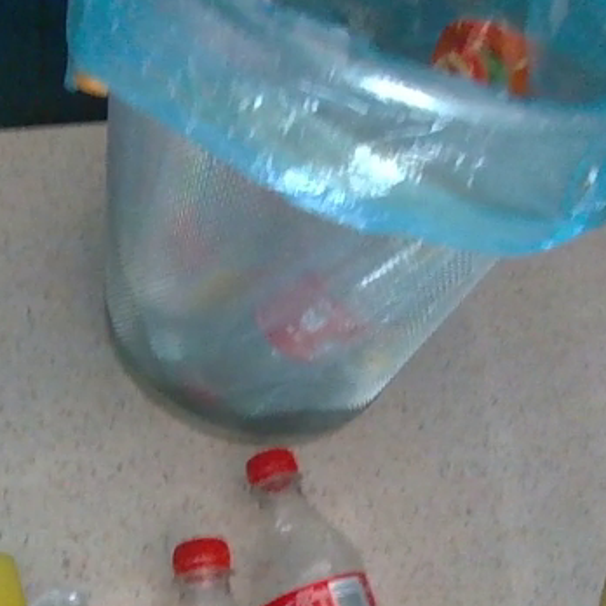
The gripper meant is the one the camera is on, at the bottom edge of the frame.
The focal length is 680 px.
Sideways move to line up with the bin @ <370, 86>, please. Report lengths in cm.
Right 1.8 cm.
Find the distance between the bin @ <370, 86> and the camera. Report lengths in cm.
About 20.7 cm.
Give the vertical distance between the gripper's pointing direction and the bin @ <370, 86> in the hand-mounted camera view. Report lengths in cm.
Up 4.9 cm.
